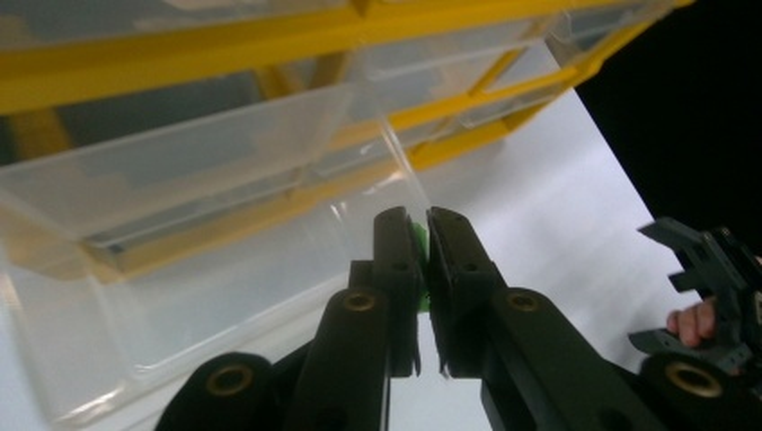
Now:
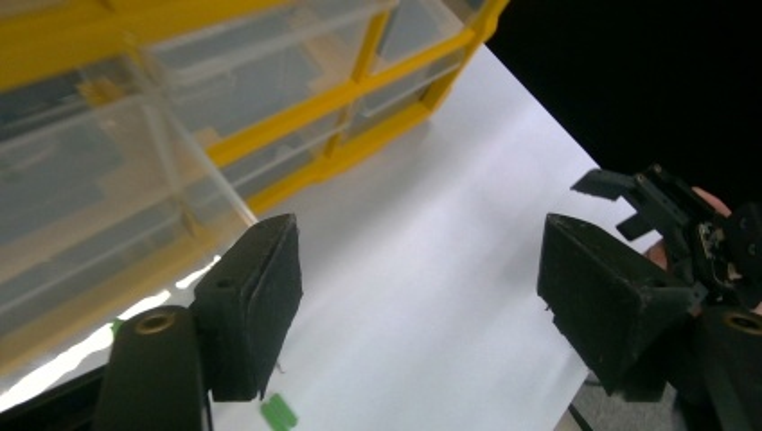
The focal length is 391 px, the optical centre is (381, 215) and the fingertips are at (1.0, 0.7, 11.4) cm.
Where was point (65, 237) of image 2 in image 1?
[223, 180]
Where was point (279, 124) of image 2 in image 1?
[401, 119]
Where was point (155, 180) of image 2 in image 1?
[298, 149]
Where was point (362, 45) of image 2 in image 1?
[487, 70]
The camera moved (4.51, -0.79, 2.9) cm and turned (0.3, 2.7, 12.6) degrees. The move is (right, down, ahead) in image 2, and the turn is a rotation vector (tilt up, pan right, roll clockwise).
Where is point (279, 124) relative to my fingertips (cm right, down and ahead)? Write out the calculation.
In image 1: (401, 119)
Lens distortion: small
Corrected for the turn = (401, 119) rotated by (-0.3, -2.7, -12.6) degrees = (362, 121)
Parallax in x = 362 - 279 = 83 px
Pixels from centre = 362 - 381 = -19 px
Depth = (focal length * move right - pixels from centre * move ahead) / parallax = (391 * 4.51 - (-19) * 2.9) / 83 = (1763.41 - (-55.1)) / 83 = 1818.51 / 83 = 21.9 cm
Right of the camera = (x - centre x) * depth / focal length = (279 - 381) * 21.9 / 391 = -5.7 cm
Down from the camera = (y - centre y) * depth / focal length = (124 - 215) * 21.9 / 391 = -5.1 cm
Offset = (right, down, depth) - fingertips = (-5.7, -5.1, 21.9) - (1.0, 0.7, 11.4) = (-6.7, -5.8, 10.5) cm
Between the fingers? no
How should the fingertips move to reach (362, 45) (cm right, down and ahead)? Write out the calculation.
In image 1: (487, 70)
Lens distortion: small
Corrected for the turn = (487, 70) rotated by (-0.3, -2.7, -12.6) degrees = (434, 56)
Parallax in x = 434 - 362 = 72 px
Pixels from centre = 434 - 381 = 53 px
Depth = (focal length * move right - pixels from centre * move ahead) / parallax = (391 * 4.51 - 53 * 2.9) / 72 = (1763.41 - 153.7) / 72 = 1609.71 / 72 = 22.4 cm
Right of the camera = (x - centre x) * depth / focal length = (362 - 381) * 22.4 / 391 = -1.1 cm
Down from the camera = (y - centre y) * depth / focal length = (45 - 215) * 22.4 / 391 = -9.7 cm
Offset = (right, down, depth) - fingertips = (-1.1, -9.7, 22.4) - (1.0, 0.7, 11.4) = (-2.1, -10.4, 11.0) cm
Between the fingers? no
